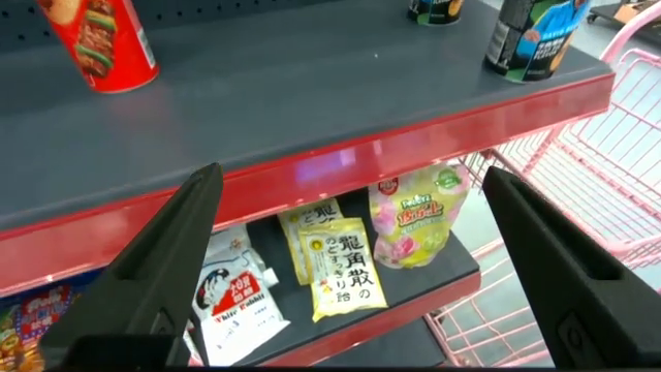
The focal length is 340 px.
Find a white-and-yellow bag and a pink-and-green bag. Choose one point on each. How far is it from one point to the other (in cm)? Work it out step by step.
White-and-yellow bag: at (346, 270), depth ~ 61.6 cm
Pink-and-green bag: at (419, 211), depth ~ 57.1 cm
Gap across the image ~ 16.3 cm
Depth gap = 61.6 - 57.1 = 4.5 cm
Straight-line distance = sqrt(gap across the image**2 + depth gap**2) = sqrt(16.3**2 + 4.5**2) = 16.9 cm
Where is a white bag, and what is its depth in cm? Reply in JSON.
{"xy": [232, 300], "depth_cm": 56.4}
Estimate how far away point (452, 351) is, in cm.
92.5
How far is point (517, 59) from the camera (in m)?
0.310
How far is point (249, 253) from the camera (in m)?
0.609
